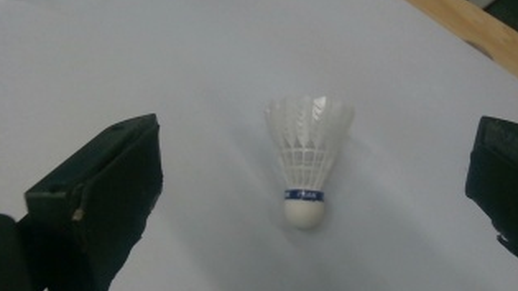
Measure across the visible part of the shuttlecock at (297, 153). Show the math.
Physical size: about 7.0 cm
Edges: (283, 202), (314, 97)
Size in the image = sqrt((314 - 283)^2 + (202 - 97)^2) = 109 px
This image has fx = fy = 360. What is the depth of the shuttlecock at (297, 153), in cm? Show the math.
Distance = focal length * physical size / size in the image = 360 * 7.0 / 109 = 23.1 cm
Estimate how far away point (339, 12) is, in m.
0.360
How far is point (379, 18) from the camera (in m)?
0.362
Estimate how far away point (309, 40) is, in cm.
33.5
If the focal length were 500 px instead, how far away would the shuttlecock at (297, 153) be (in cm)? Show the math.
Distance = focal length * physical size / size in the image = 500 * 7.0 / 109 = 32.1 cm
